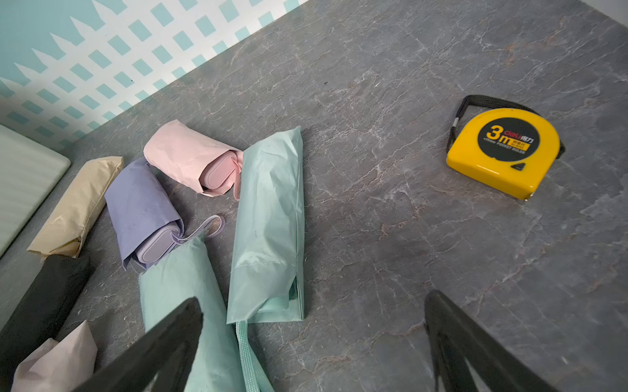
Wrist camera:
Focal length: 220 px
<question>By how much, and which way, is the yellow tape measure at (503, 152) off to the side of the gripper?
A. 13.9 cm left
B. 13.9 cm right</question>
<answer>B. 13.9 cm right</answer>
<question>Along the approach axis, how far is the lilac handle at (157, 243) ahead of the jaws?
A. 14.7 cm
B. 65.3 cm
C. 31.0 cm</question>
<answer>A. 14.7 cm</answer>
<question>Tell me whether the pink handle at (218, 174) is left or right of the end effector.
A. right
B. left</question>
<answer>B. left</answer>
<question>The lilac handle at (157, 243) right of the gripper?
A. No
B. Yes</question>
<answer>A. No</answer>
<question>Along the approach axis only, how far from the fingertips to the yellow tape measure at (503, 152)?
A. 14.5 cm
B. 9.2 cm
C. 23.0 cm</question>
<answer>B. 9.2 cm</answer>
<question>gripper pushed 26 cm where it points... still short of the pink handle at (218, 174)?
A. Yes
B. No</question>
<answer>B. No</answer>
